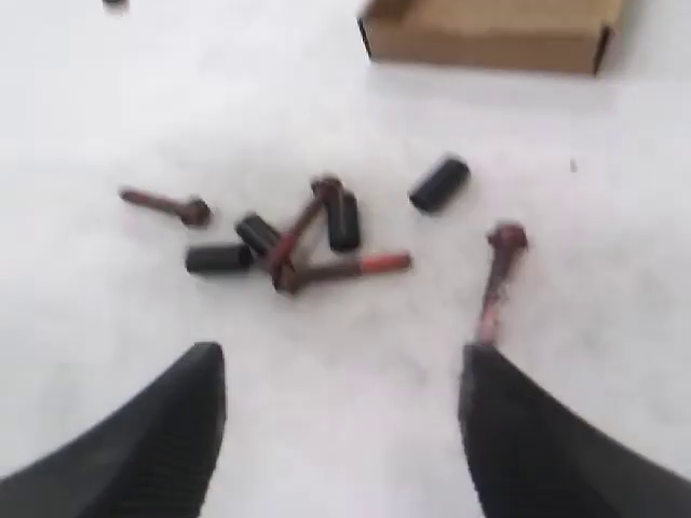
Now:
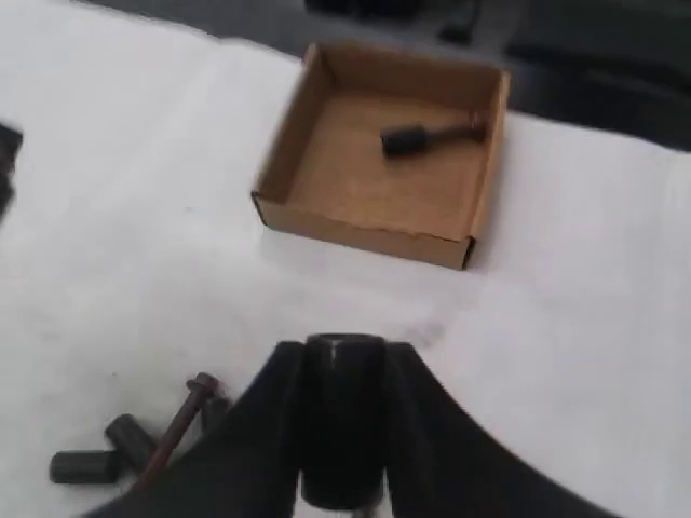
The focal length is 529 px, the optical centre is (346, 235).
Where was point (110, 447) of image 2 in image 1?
[239, 239]
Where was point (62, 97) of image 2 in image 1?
out of view
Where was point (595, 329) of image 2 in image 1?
out of view
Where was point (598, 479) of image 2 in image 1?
out of view
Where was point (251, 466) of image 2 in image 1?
on the gripper
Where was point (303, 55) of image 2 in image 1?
out of view
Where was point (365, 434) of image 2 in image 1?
moved
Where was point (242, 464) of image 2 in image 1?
on the gripper
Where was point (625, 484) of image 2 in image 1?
out of view
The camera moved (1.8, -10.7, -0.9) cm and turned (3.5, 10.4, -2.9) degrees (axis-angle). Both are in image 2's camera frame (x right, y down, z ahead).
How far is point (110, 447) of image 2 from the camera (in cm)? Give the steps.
Same point in image 1: (239, 239)
Lens distortion: small
Without the rotation = (239, 239) rotated by (-3.5, -10.4, 2.9) degrees = (133, 264)
Shift in y = 264 - 447 = -183 px
Pixels from centre = 264 - 235 = 29 px
Depth = (focal length * move down - pixels from centre * move ahead) / shift = (529 * (-10.7) - 29 * (-0.9)) / (-183) = (-5660.3 - (-26.1)) / (-183) = -5634.2 / (-183) = 30.8 cm
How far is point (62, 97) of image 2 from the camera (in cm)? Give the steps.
Same point in image 1: out of view, so can't triangulate
Depth ≈ 48.2 cm
